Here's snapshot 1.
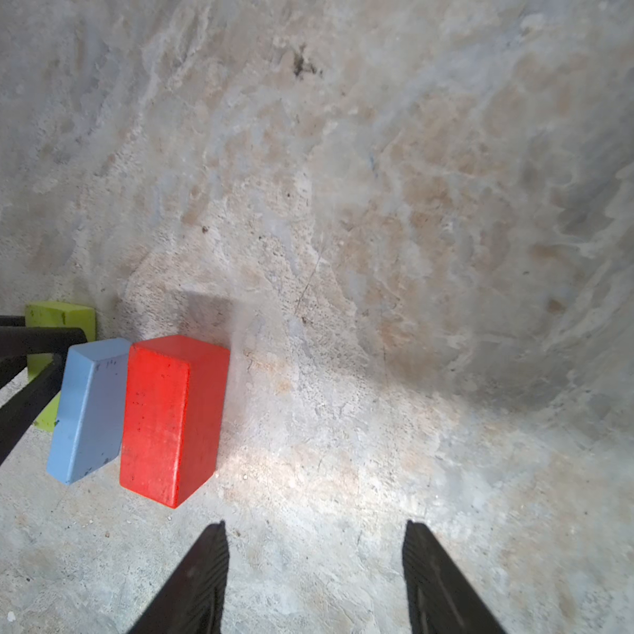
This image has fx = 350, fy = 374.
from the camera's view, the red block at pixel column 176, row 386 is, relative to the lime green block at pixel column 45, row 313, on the right.
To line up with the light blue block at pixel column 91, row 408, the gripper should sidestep left.
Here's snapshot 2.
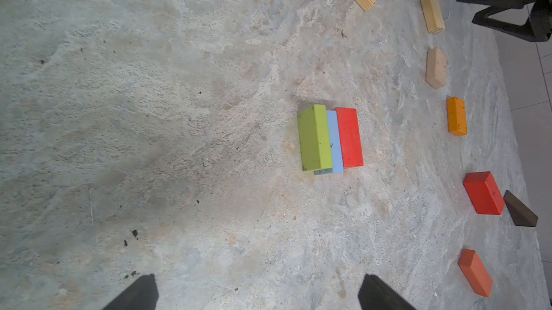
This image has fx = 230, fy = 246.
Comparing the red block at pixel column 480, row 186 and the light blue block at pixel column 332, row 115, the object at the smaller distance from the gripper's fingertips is the light blue block.
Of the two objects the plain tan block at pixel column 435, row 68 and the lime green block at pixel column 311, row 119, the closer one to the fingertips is the lime green block.
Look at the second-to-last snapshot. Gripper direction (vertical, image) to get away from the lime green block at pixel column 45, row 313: down.
